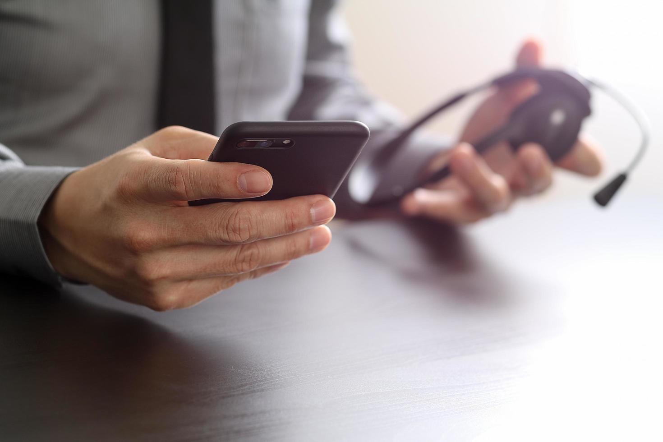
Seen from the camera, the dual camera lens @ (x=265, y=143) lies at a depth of 35 cm.
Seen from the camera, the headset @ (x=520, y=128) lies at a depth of 64 cm.
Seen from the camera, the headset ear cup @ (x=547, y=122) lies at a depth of 63 cm.
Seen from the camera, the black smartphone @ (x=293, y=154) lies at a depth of 36 cm.
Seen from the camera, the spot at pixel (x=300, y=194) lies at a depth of 40 cm.
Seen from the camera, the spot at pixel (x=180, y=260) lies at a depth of 39 cm.
